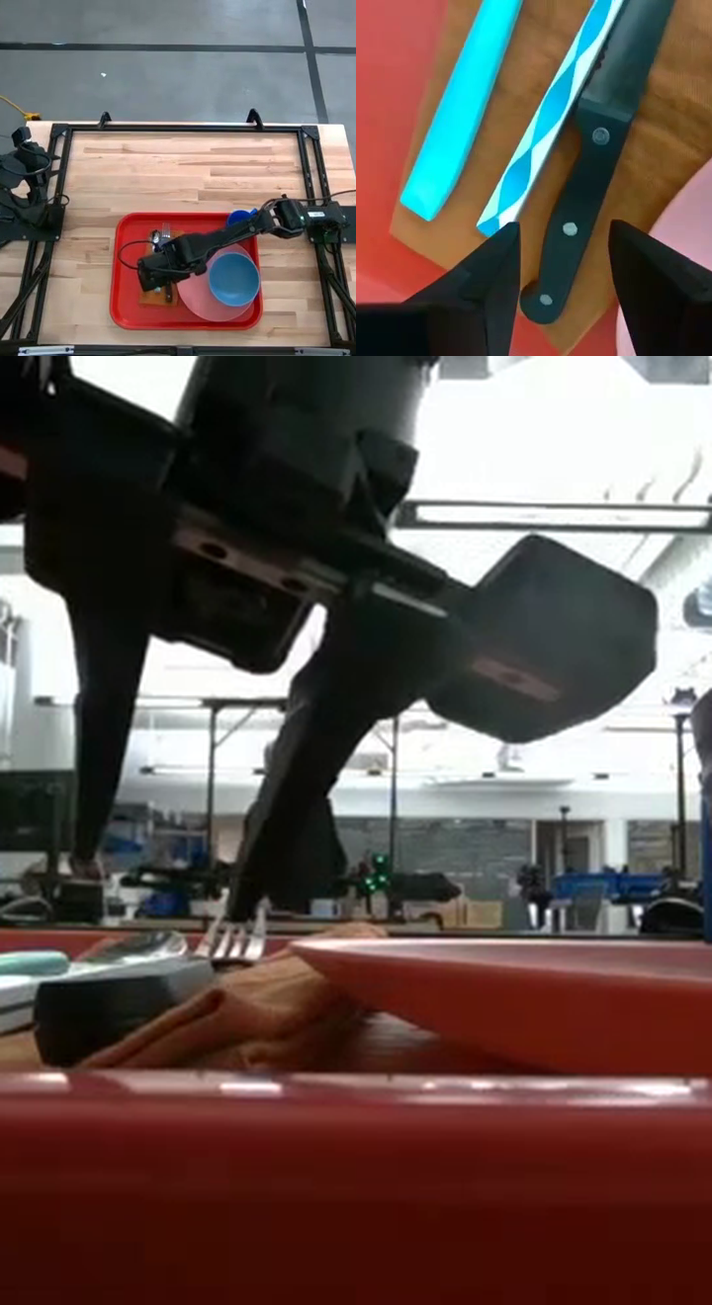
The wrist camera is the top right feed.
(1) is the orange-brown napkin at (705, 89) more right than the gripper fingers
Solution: yep
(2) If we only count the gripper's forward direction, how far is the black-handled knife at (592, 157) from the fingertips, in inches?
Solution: 0.6 in
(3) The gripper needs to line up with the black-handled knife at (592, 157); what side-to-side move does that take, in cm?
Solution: right 1.0 cm
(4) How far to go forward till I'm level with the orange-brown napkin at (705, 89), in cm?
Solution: 0.6 cm
